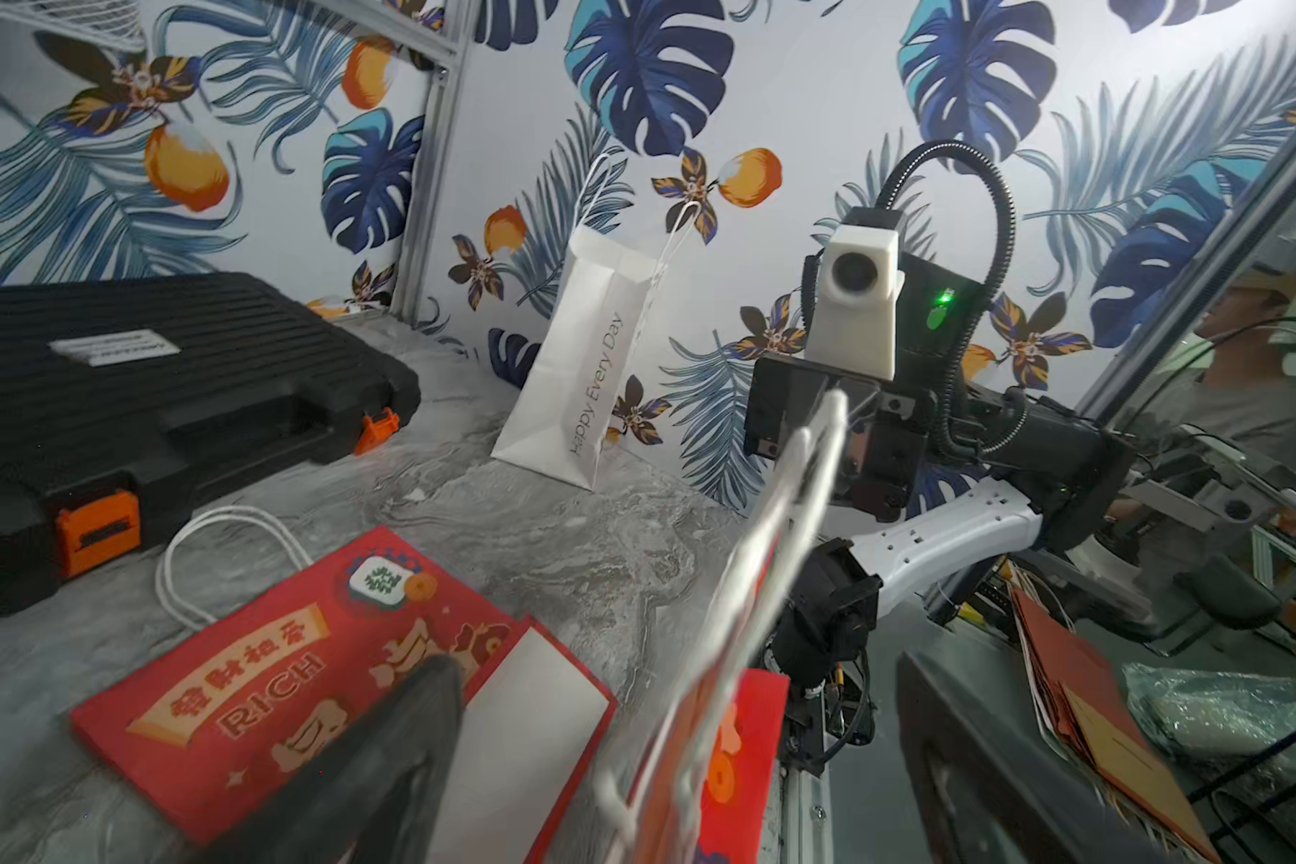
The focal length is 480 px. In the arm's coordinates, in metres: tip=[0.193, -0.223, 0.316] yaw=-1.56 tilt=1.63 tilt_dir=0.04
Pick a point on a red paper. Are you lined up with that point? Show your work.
Red paper: pixel (209, 727)
Spot straight below the gripper: below the picture
Offset right in the picture ≈ -0.190 m
Offset up in the picture ≈ 0.133 m
Picture right, in the arm's axes = (cos(yaw), sin(yaw)) = (cos(-1.56), sin(-1.56)) = (0.011, -1.000)
Picture up, in the arm's axes = (-sin(yaw), cos(yaw)) = (1.000, 0.011)
Move = offset right * picture right + offset up * picture up = -0.190 * (0.011, -1.000) + 0.133 * (1.000, 0.011) = (0.131, 0.191) m
Target = tip + move = (0.193, -0.223) + (0.131, 0.191) = (0.324, -0.032) m
Distance to move = sqrt(0.131^2 + 0.191^2) = 0.232 m
Lined up (within 0.02 m)? 0.232 >= 0.02, so no
